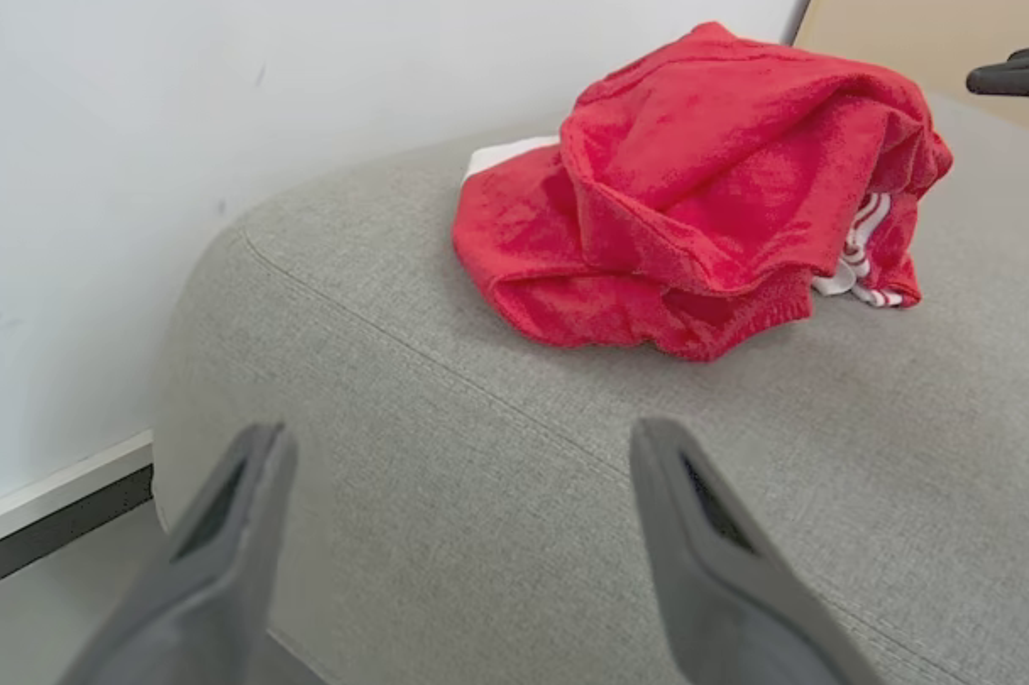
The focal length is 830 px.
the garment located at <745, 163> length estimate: 21.7 cm
